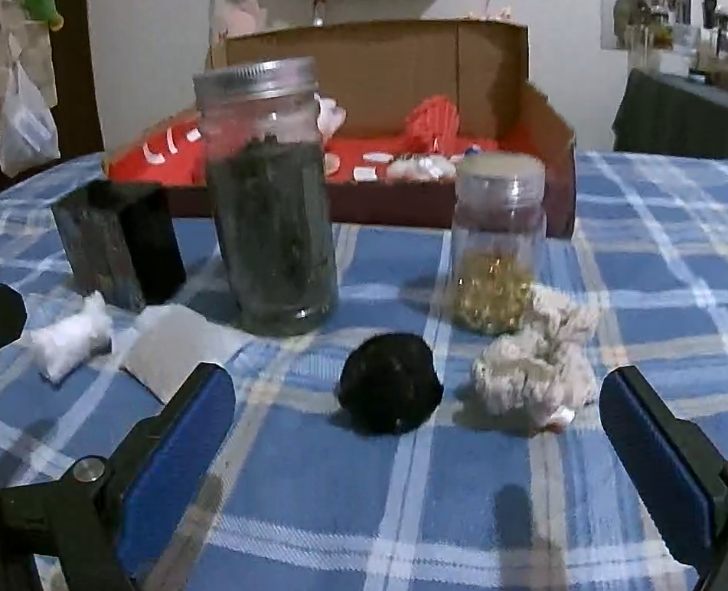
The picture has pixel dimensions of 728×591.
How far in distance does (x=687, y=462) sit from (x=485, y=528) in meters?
0.081

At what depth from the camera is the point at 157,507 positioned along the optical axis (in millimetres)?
77

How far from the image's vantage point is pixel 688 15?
37.61 inches

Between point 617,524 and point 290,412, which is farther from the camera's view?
point 290,412

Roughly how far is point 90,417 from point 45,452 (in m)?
0.029

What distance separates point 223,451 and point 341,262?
147mm

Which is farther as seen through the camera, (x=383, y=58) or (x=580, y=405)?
(x=383, y=58)

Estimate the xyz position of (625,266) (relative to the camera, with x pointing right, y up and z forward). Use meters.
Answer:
(0.159, 0.015, 0.258)

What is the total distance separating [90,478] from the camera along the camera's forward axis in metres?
0.070

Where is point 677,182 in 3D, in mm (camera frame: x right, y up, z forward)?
(304, 104, 378)

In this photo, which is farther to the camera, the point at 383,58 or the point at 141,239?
the point at 383,58

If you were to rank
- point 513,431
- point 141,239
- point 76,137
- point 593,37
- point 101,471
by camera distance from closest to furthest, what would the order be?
1. point 101,471
2. point 513,431
3. point 141,239
4. point 593,37
5. point 76,137

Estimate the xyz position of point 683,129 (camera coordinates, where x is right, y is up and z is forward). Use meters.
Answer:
(0.681, 0.341, 0.797)

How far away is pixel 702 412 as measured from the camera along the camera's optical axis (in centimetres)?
15.2

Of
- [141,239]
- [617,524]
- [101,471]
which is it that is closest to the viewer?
[101,471]

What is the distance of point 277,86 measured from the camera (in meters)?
0.173

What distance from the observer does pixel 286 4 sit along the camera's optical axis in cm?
120.6

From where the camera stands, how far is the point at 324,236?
22.3 cm

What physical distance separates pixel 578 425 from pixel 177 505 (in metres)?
0.143

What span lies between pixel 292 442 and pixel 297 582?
5.9 cm

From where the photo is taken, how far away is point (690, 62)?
3.110 feet

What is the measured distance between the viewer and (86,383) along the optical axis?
203 mm

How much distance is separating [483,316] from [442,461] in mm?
83
